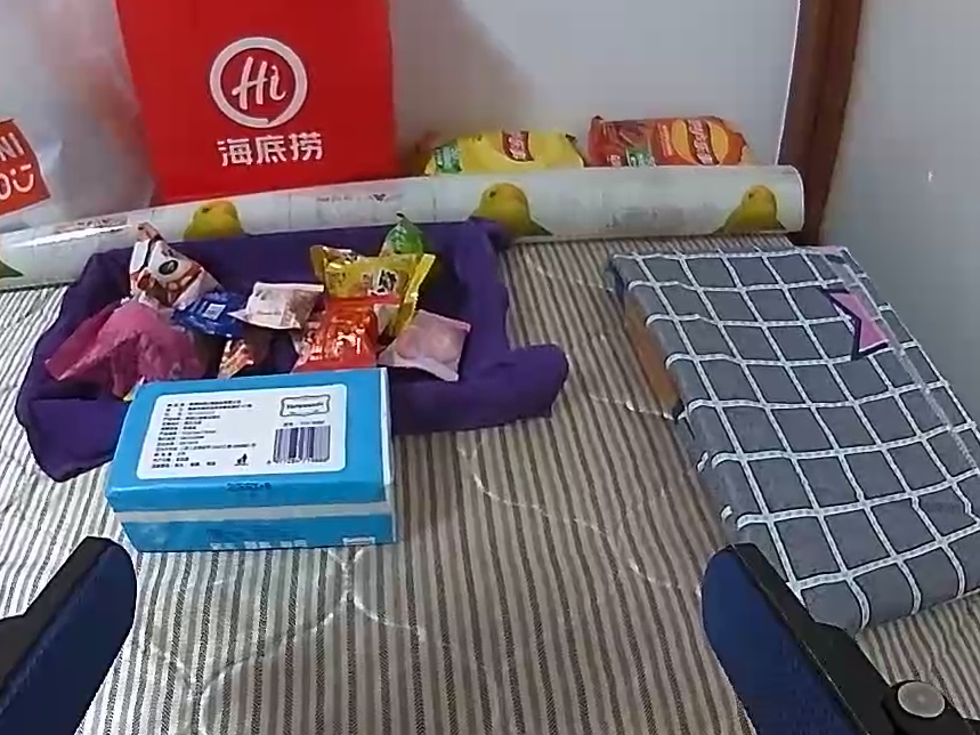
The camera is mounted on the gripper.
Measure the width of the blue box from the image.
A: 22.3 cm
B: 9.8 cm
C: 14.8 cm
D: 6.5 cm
B
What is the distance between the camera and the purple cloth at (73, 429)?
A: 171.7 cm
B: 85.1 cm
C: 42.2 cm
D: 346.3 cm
C
